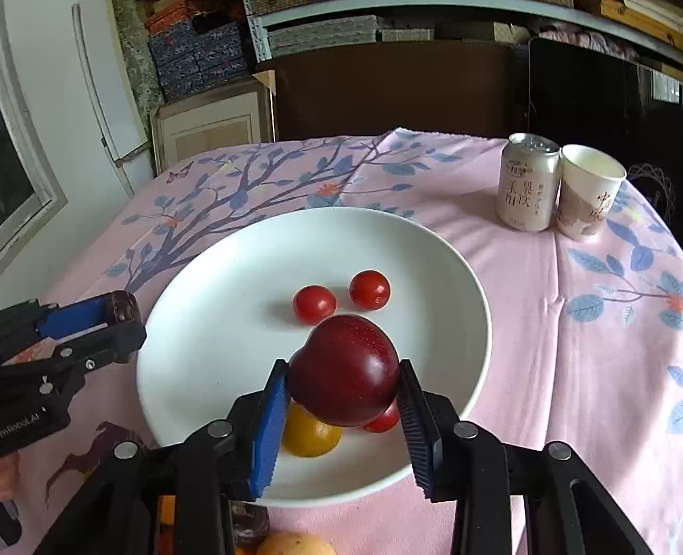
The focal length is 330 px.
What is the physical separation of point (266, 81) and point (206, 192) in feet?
2.519

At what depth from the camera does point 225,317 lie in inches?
10.40

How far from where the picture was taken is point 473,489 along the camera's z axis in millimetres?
51

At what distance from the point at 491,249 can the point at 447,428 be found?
248 millimetres

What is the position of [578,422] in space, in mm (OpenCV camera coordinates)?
(153, 93, 153)

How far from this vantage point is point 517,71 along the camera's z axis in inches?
29.25

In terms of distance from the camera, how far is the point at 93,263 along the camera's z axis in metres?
0.385

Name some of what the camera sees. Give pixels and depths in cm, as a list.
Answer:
- glossy dark red plum (345, 370): 10.2 cm

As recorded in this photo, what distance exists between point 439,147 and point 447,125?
60.5 centimetres

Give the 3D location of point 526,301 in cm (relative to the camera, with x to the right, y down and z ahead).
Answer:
(15.1, 1.8, 23.4)

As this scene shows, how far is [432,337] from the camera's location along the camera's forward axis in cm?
21.9

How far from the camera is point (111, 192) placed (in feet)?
3.761

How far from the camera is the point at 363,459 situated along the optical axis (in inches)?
6.24

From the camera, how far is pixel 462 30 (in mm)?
800

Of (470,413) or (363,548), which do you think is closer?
(363,548)

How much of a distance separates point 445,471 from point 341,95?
44.83 inches

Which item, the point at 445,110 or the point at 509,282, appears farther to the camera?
the point at 445,110

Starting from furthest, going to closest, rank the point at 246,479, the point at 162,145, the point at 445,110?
the point at 162,145, the point at 445,110, the point at 246,479
